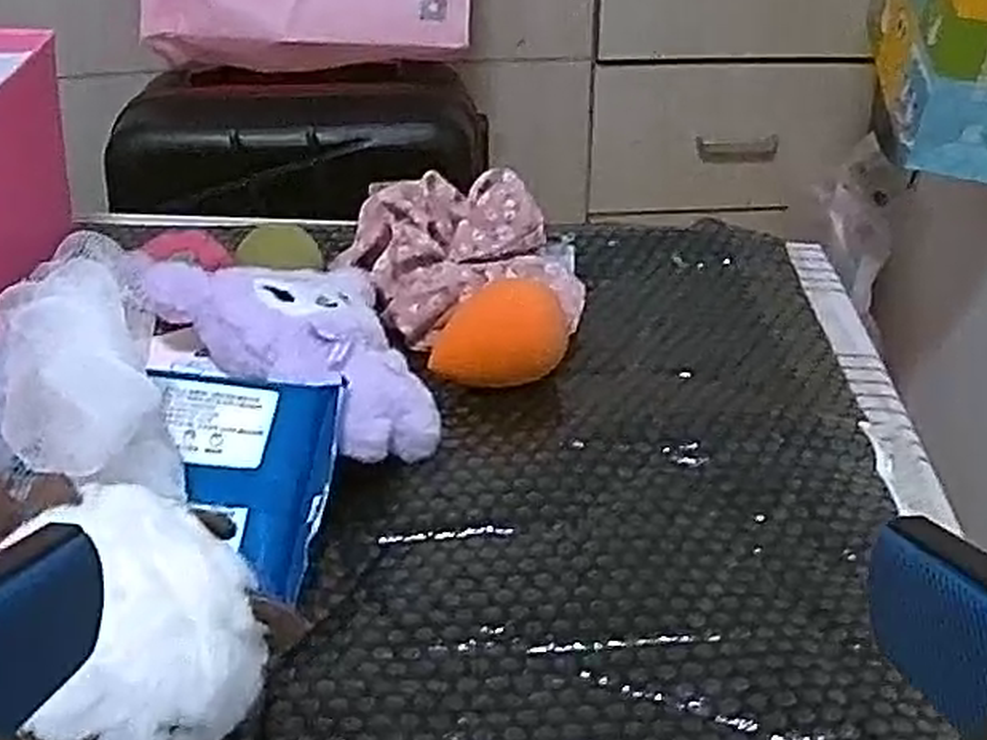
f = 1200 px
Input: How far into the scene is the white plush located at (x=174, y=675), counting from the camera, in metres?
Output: 0.268m.
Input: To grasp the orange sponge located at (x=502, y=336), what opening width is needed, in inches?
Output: 1.9in.
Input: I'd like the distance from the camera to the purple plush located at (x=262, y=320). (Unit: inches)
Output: 16.5in.
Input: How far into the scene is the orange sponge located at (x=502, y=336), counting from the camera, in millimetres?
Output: 446mm.
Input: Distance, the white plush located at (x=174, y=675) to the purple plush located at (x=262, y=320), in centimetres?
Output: 17.1cm.
